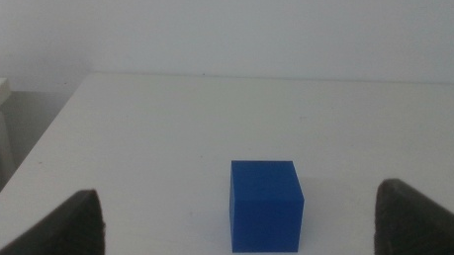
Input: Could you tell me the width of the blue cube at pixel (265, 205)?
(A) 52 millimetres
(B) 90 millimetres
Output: (A) 52 millimetres
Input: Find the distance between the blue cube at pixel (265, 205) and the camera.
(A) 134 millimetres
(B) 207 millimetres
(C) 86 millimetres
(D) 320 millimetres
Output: (D) 320 millimetres
